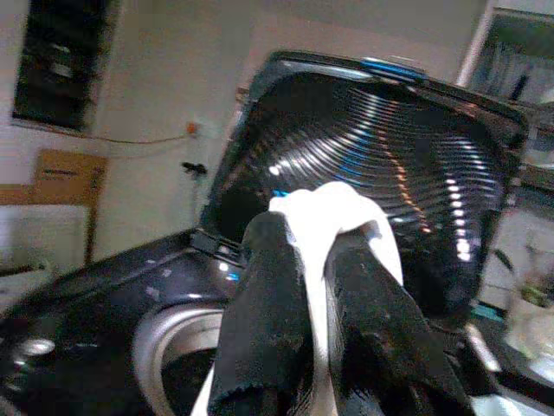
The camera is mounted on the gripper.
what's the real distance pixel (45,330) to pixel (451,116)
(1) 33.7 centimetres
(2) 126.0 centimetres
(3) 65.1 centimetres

3

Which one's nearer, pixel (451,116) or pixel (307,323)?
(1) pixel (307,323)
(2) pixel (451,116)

1

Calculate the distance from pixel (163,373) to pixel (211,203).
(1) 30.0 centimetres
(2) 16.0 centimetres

1

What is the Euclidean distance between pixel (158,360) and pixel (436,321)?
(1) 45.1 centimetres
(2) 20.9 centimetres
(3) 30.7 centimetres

1

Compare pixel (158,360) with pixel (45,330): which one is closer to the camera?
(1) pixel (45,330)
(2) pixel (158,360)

1

